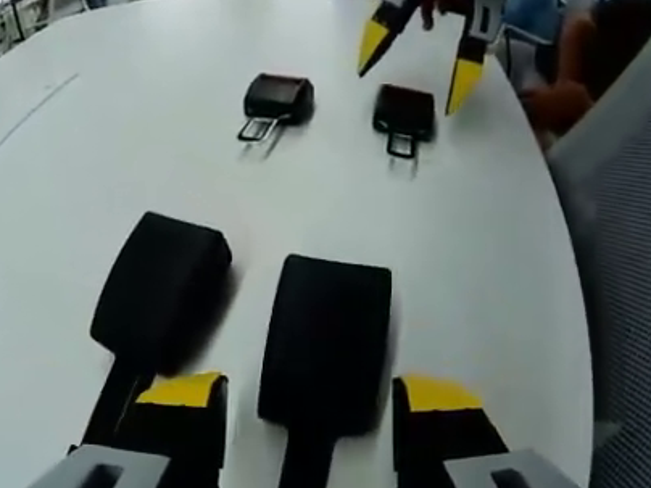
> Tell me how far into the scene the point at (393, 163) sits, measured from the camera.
25 cm.
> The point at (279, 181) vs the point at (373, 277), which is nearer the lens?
The point at (373, 277).
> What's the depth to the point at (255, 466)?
13 cm.
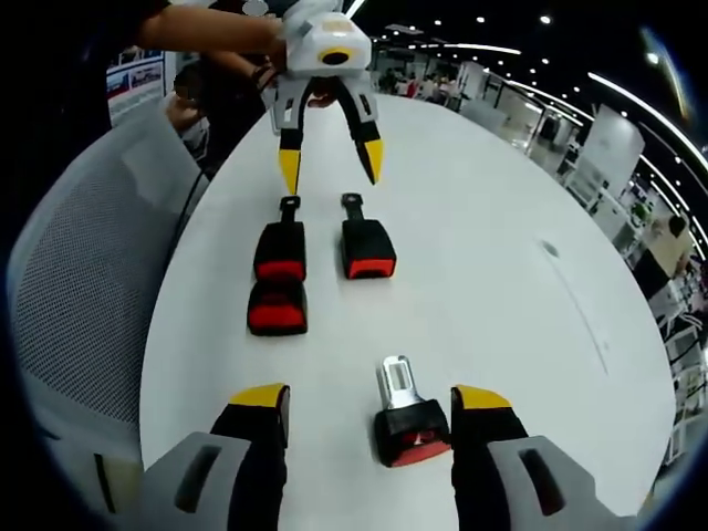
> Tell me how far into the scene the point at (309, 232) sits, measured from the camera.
28 cm.
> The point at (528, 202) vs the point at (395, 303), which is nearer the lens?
The point at (395, 303).
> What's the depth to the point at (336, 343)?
20 cm.
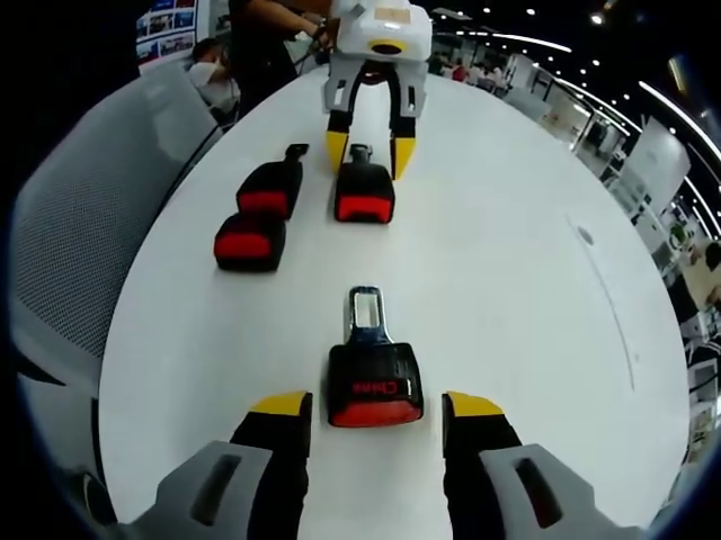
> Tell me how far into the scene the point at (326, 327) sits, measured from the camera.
16 cm.
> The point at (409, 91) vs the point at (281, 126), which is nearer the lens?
The point at (409, 91).
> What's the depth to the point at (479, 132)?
43 cm.
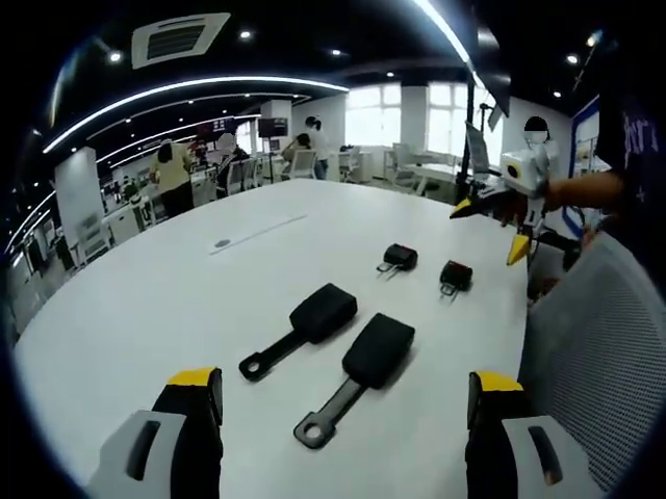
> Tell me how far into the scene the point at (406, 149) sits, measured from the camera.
278 cm.
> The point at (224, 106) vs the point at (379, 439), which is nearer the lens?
The point at (379, 439).
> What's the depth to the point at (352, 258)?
42 cm.
